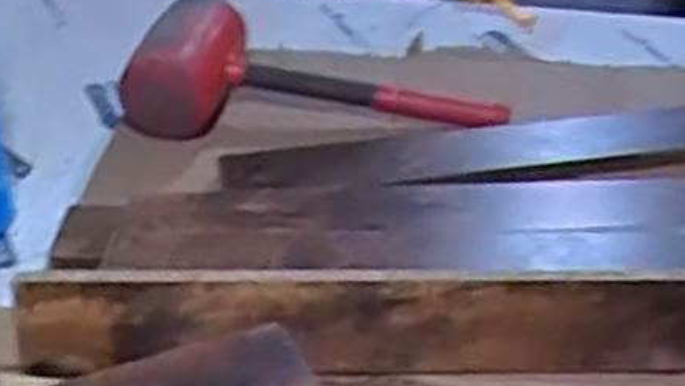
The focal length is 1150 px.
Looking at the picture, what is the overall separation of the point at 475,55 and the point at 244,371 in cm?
55.7

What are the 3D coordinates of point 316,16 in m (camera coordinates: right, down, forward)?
(-0.027, -0.186, 1.222)

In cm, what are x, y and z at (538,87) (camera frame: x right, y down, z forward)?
(19.3, -10.5, 113.0)

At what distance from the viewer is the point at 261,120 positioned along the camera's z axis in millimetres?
1016

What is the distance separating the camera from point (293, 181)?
2.857 feet

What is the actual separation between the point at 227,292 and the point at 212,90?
1.093 feet

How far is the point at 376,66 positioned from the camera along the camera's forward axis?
1048 millimetres

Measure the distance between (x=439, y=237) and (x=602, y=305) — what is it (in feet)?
0.418

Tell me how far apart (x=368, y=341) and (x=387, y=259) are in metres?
0.060

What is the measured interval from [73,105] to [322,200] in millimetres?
317

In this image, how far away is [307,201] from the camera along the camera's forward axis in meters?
0.830

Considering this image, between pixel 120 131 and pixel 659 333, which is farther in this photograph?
pixel 120 131

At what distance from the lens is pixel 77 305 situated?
27.74 inches

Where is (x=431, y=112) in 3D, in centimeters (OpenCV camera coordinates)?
(7.6, -6.9, 98.4)

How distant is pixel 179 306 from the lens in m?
0.706

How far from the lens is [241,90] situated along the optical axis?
100.8cm

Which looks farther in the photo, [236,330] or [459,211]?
[459,211]

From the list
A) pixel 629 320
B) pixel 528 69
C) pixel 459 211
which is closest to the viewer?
pixel 629 320

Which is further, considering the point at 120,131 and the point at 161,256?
the point at 120,131

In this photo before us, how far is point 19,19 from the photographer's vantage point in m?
1.201

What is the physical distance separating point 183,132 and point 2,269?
8.75 inches

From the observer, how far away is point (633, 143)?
92.2cm

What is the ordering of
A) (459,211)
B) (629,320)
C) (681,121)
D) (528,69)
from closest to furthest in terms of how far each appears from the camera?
(629,320)
(459,211)
(681,121)
(528,69)
